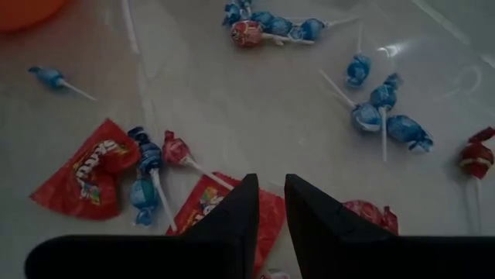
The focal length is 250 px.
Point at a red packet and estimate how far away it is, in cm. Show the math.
Location: (78, 194)
Opposite edges: (65, 214), (135, 144)
Span in the image = sqrt((135 - 65)^2 + (214 - 144)^2) = 99 px
Real span: about 7.3 cm
Distance = focal length * real span / span in the image = 250 * 7.3 / 99 = 18.4 cm
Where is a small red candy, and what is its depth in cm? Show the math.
Location: (246, 32)
Opposite edges: (230, 33), (261, 33)
Span in the image = 261 - 230 = 31 px
Real span: about 3.2 cm
Distance = focal length * real span / span in the image = 250 * 3.2 / 31 = 25.8 cm
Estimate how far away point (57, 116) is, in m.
0.241
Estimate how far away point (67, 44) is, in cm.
29.4
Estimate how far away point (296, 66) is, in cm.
25.6
